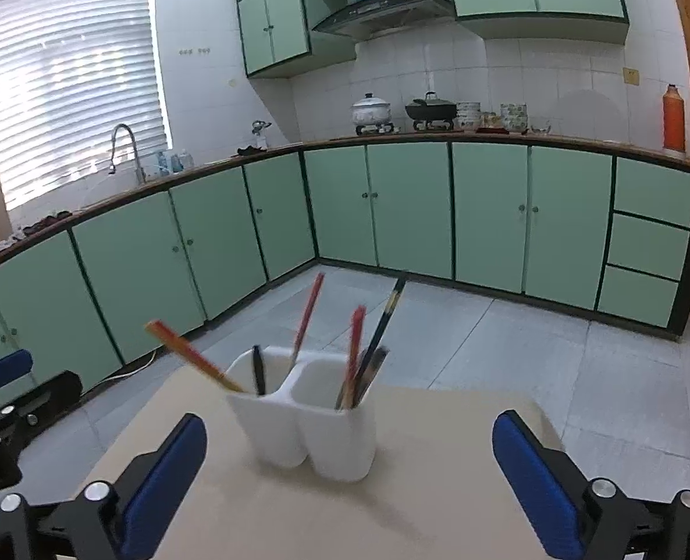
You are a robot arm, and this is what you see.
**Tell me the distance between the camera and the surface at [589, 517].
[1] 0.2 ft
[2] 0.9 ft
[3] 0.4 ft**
[1] 0.2 ft

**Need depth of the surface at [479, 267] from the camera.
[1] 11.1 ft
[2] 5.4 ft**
[2] 5.4 ft

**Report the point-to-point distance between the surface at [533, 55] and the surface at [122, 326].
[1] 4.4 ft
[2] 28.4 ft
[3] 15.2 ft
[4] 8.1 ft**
[4] 8.1 ft

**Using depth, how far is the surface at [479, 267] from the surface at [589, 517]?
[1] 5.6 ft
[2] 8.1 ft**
[1] 5.6 ft

